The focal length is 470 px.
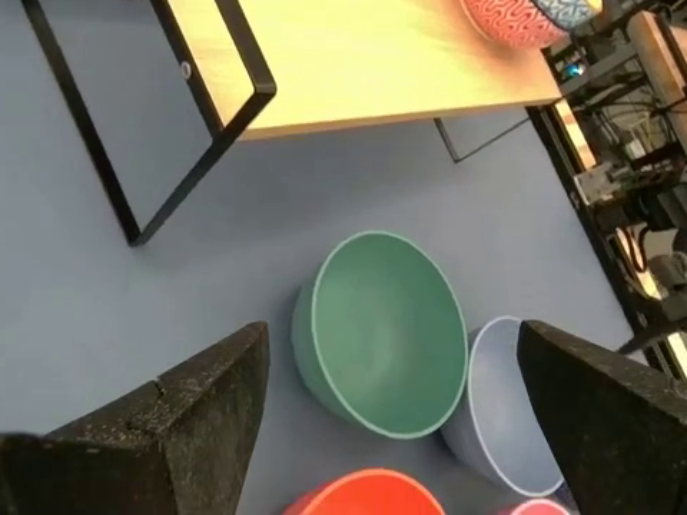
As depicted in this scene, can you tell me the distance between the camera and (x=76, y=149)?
30.6 centimetres

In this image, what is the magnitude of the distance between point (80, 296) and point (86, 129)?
11.5 centimetres

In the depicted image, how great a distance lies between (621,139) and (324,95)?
3.307m

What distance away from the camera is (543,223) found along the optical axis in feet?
2.260

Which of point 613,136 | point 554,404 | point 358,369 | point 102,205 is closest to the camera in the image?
point 554,404

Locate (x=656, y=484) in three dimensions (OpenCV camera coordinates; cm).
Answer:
(4.5, 3.2, 6.4)

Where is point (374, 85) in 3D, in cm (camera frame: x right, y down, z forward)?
(1.9, -10.3, 27.6)

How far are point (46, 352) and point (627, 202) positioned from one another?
783mm

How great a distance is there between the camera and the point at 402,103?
0.290 metres

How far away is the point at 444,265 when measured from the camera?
511mm

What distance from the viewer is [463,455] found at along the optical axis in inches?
15.02

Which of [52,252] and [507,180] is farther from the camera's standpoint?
[507,180]

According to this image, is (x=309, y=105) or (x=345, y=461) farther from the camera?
(x=345, y=461)

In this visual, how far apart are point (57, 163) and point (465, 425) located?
1.127ft

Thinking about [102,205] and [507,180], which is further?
[507,180]

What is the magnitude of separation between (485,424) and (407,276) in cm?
18.1

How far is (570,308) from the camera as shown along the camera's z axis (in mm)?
659

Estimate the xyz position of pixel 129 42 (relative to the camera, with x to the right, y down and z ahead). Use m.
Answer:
(-0.162, -0.163, 0.353)

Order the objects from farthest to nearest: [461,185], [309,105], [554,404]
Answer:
[461,185]
[309,105]
[554,404]

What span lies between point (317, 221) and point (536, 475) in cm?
29.8

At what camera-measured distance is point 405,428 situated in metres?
0.322

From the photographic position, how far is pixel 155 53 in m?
0.364

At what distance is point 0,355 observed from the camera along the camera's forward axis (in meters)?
0.250
